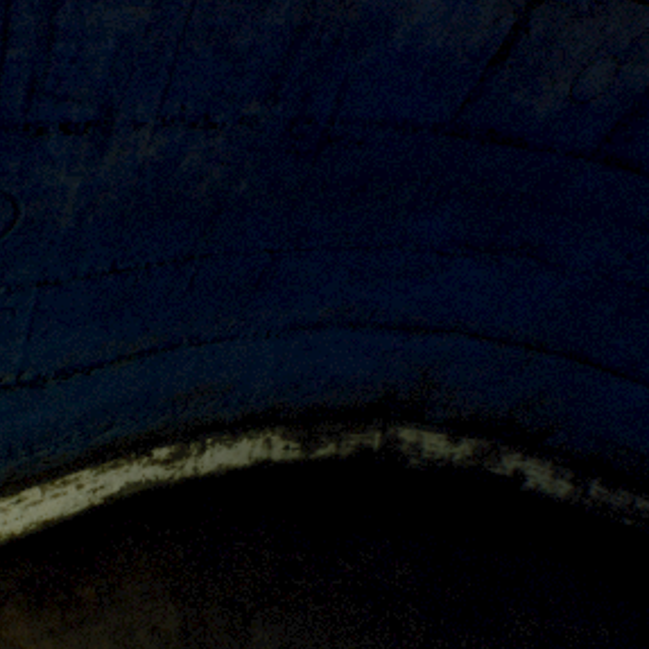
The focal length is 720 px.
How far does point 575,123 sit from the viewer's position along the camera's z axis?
6.56ft

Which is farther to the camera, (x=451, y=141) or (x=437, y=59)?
(x=451, y=141)

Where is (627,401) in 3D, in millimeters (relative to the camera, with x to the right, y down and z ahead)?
(1058, 306, 2884)

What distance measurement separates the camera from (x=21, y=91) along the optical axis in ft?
3.48

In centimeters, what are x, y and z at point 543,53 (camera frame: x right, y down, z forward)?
(44, -56, 180)

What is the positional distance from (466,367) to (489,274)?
17.1 inches

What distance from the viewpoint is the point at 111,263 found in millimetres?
1469

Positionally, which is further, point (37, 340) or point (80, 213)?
point (37, 340)

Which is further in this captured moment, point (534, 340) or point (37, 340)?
point (534, 340)

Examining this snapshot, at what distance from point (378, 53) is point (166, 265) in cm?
58

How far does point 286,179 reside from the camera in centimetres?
165

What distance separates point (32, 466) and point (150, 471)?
433 millimetres

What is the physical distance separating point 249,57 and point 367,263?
2.73ft

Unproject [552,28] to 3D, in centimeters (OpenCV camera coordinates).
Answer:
(45, -60, 176)

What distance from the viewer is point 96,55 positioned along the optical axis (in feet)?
3.64

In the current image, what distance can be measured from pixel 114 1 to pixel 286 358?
51.3 inches

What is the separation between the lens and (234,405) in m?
2.29

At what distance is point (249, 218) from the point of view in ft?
5.50

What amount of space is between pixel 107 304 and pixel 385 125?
71 cm

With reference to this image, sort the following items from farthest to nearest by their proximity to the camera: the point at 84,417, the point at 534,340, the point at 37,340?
the point at 534,340, the point at 84,417, the point at 37,340

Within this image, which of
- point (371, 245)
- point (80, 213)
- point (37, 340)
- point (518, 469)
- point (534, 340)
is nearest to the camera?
point (80, 213)

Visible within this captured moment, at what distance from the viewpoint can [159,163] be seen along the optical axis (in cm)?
136

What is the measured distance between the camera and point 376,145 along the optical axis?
1734mm
